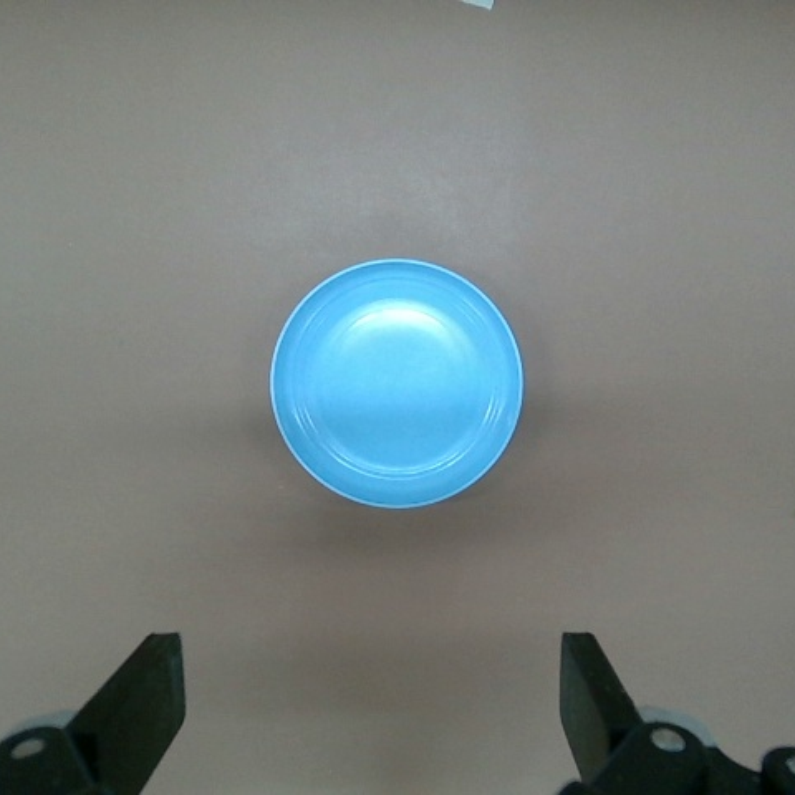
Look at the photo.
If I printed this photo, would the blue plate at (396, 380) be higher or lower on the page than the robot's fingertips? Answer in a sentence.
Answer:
The blue plate at (396, 380) is higher in the photo.
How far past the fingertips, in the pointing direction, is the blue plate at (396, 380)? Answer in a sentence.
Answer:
The remaining forward travel before the fingers are even with the blue plate at (396, 380) is 36.2 cm.
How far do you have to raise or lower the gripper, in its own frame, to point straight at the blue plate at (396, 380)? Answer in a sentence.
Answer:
To line the gripper up with the blue plate at (396, 380) in its own frame, it must move 5.1 cm up.
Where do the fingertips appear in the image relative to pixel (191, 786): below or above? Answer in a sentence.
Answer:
In the image, the fingertips are above pixel (191, 786).
